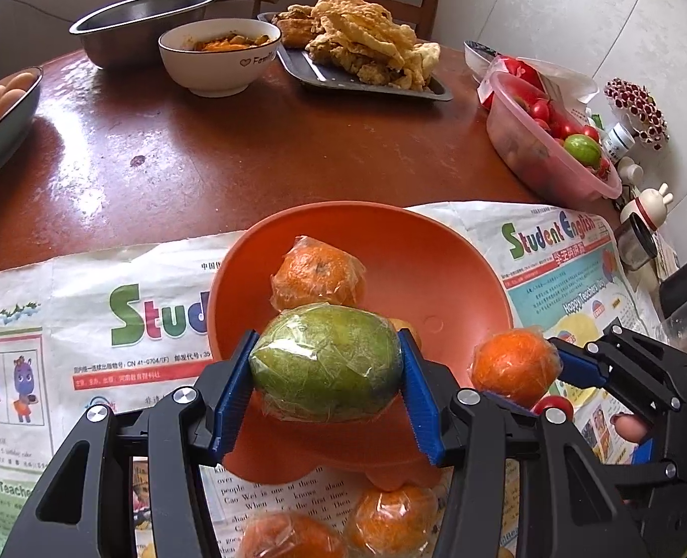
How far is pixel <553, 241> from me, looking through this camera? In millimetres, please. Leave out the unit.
243
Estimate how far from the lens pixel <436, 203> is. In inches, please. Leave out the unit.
8.7
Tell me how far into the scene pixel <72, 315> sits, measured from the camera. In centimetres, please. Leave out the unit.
11.3
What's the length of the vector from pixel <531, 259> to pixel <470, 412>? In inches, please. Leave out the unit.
8.0
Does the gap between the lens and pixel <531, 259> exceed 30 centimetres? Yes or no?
No.
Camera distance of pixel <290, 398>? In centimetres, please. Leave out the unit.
8.9
